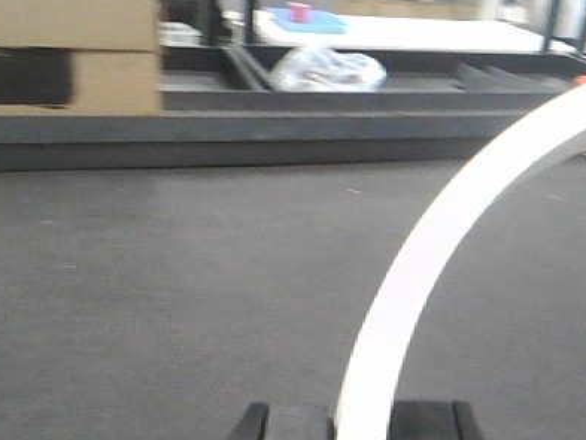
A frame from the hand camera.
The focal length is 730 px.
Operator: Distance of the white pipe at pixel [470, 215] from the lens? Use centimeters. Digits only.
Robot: 12.3
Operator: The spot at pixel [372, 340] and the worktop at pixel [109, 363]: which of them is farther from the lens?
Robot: worktop at pixel [109, 363]
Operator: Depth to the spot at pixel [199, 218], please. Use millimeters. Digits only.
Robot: 913
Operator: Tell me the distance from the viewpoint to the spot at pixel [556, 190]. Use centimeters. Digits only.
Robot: 107.6
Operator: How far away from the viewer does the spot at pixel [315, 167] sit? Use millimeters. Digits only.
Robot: 1100
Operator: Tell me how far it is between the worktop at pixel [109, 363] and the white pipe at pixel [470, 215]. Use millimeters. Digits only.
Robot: 558
